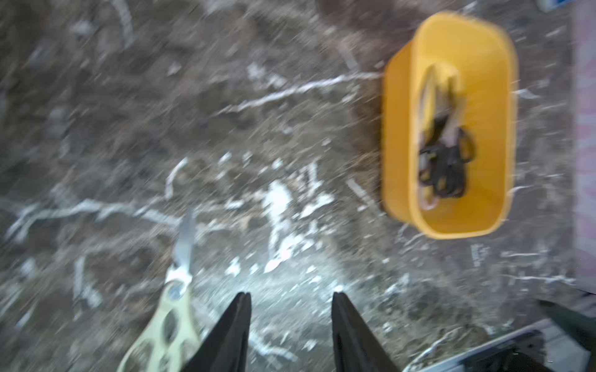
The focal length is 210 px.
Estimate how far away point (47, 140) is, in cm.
19.4
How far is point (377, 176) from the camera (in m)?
0.295
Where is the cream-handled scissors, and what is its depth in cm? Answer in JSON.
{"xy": [170, 336], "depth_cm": 22.0}
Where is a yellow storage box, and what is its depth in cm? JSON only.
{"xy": [466, 48], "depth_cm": 28.6}
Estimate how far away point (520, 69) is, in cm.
37.5
